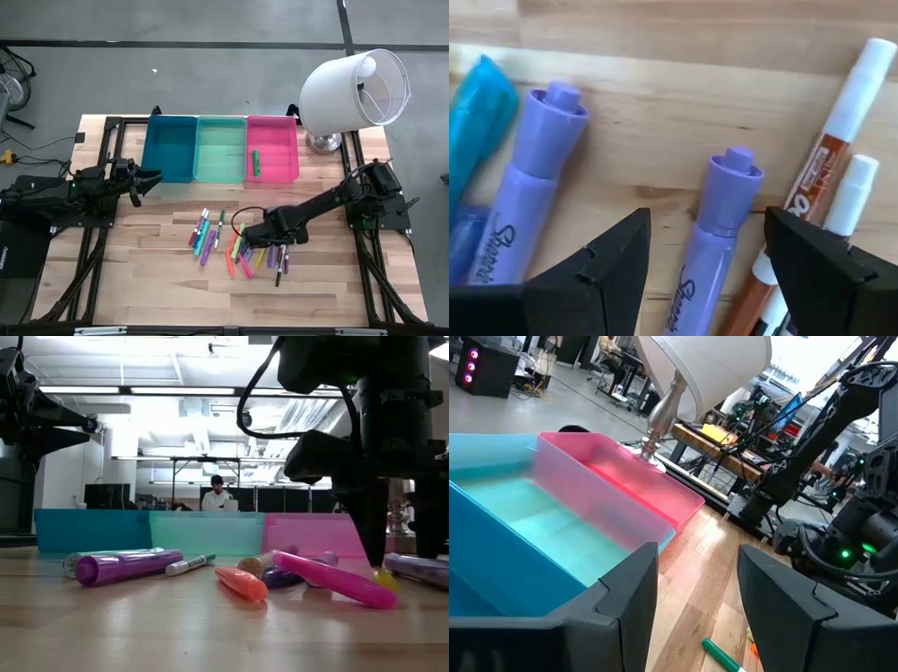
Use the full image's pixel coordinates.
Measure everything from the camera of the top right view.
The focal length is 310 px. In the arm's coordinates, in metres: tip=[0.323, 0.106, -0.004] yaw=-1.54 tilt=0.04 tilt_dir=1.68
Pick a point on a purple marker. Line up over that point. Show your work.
Purple marker: at (723, 209)
Spot straight below the gripper: (710, 220)
Offset right in the image ≈ 0.004 m
Offset up in the image ≈ 0.007 m
Image right, in the arm's axes = (cos(yaw), sin(yaw)) = (cos(-1.54), sin(-1.54)) = (0.031, -1.000)
Image up, in the arm's axes = (-sin(yaw), cos(yaw)) = (1.000, 0.031)
Move = offset right × image right + offset up × image up = 0.004 × (0.031, -1.000) + 0.007 × (1.000, 0.031) = (0.007, -0.004) m
New position = tip + move = (0.323, 0.106) + (0.007, -0.004) = (0.330, 0.102) m
Length of the move = √(0.007² + (-0.004)²) = 0.008 m
Lined up before moving (within 0.02 m)? 0.008 < 0.02, so yes
